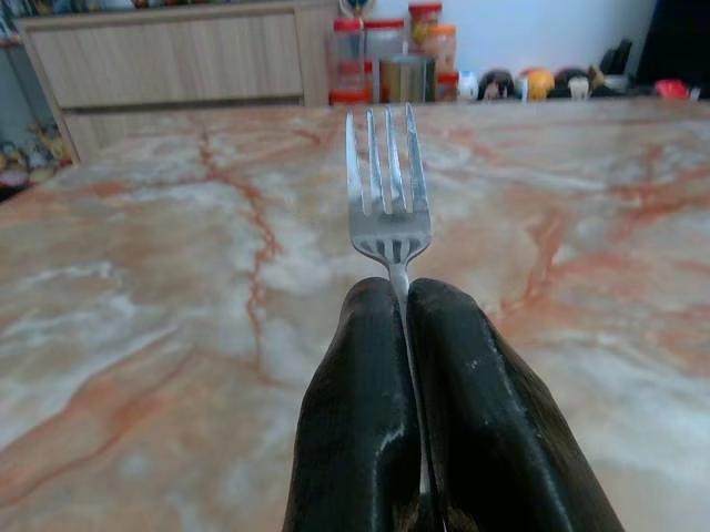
Is the separation between the spot at <90, 121> and the camera under 160 cm? (yes/no)
Yes

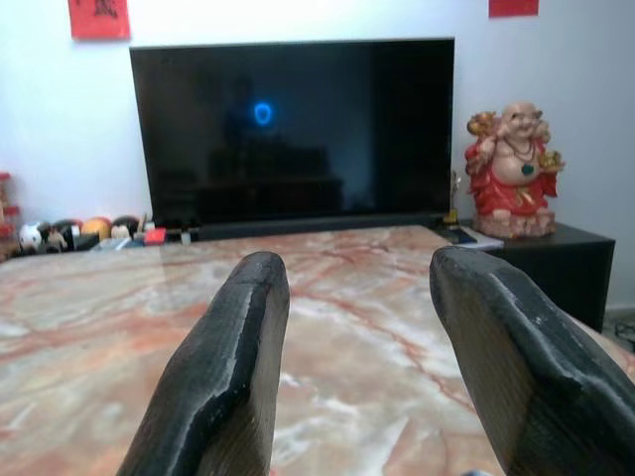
Is the separation between the spot at <83, 425> and the camera under 19 cm? (yes/no)
No

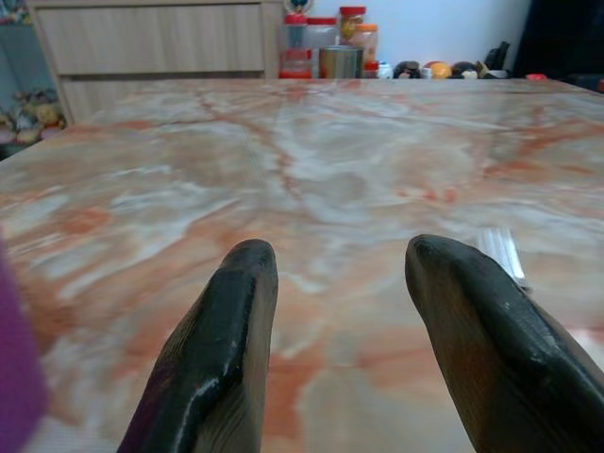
Is the separation between the spot at <391, 104> and the camera under 30 cm? (yes/no)
No

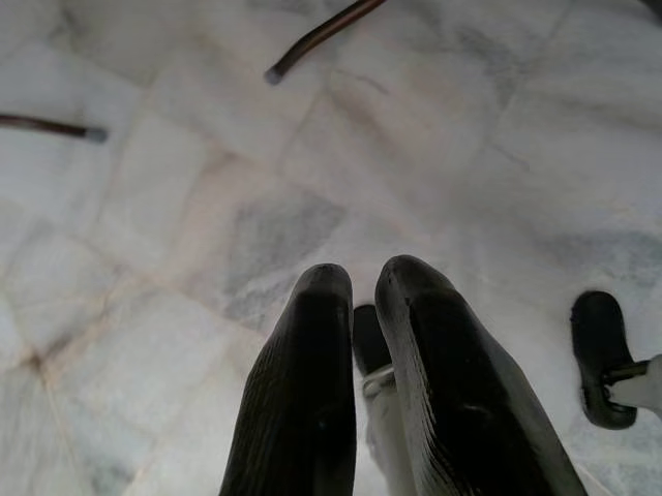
Is the separation between the spot at <245, 287> and the camera under 200 cm? (yes/no)
Yes

